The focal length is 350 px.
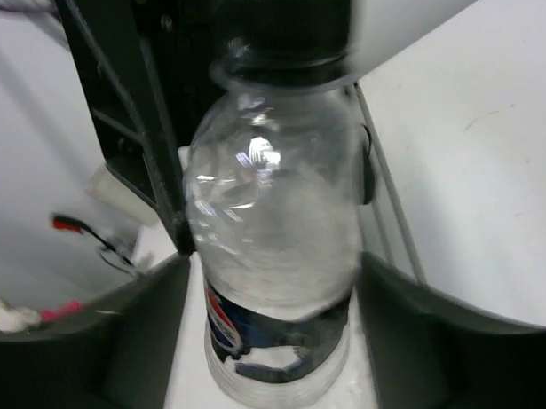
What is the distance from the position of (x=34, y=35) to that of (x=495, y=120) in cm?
84.9

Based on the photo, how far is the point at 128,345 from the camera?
0.285 feet

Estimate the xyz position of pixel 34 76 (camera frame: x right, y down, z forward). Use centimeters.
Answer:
(-53.1, -28.4, 77.3)

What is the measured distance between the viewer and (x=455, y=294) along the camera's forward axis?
1.160 ft

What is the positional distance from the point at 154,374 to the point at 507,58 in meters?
0.568

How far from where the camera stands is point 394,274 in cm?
11.2

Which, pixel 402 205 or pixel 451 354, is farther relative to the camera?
pixel 402 205

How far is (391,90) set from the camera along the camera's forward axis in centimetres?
59.8

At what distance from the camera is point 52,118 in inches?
33.57

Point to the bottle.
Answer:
(276, 256)

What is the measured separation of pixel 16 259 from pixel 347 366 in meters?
1.338

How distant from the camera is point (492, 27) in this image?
51.9cm

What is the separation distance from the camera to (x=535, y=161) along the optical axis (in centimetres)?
37.2

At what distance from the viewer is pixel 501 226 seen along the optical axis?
36.0 cm

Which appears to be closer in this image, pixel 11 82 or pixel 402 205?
pixel 402 205

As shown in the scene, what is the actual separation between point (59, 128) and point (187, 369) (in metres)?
0.683

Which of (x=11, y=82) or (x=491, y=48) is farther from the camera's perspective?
(x=11, y=82)

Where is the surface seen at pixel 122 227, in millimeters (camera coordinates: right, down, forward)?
(-502, 77, 1166)
